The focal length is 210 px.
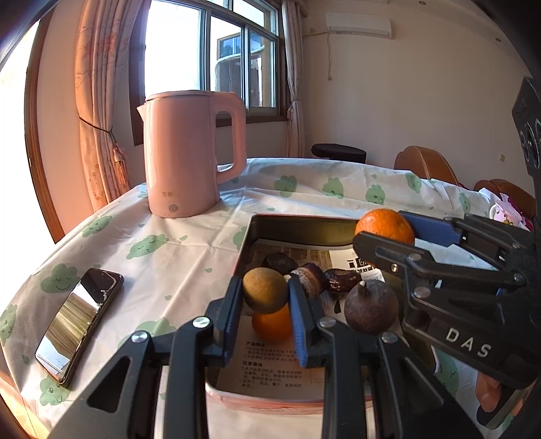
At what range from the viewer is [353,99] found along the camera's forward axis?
1.895m

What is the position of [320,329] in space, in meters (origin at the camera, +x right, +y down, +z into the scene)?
(0.022, 0.040, 0.074)

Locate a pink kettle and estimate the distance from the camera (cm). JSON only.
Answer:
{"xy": [189, 155], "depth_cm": 29.7}

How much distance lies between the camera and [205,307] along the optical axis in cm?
17.9

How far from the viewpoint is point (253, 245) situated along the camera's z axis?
0.254 meters

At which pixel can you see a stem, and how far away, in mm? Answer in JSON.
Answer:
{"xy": [363, 286], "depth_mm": 135}

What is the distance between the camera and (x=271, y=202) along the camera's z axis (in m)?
0.364

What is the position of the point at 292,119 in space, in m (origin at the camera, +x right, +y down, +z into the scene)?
(0.319, -1.255, 2.059)

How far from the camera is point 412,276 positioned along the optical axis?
2.89 inches

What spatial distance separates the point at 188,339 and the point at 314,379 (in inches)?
4.32

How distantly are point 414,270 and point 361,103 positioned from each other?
2575 millimetres

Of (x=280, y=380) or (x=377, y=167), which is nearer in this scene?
(x=280, y=380)

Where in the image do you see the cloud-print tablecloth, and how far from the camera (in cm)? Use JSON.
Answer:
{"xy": [169, 243], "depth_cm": 26.8}

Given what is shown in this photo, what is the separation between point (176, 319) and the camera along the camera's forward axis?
163 mm

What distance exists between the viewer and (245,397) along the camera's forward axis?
77mm

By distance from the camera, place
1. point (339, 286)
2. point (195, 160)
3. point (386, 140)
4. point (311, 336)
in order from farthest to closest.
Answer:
point (386, 140) > point (195, 160) > point (339, 286) > point (311, 336)

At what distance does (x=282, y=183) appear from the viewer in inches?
15.61

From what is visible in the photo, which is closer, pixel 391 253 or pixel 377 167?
pixel 391 253

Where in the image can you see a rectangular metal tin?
(249,243)

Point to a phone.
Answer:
(78,324)

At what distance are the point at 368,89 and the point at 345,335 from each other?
2.635 metres

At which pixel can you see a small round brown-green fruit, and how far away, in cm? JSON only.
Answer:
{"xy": [264, 291], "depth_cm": 10.3}

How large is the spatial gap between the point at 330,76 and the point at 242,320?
269.4 cm
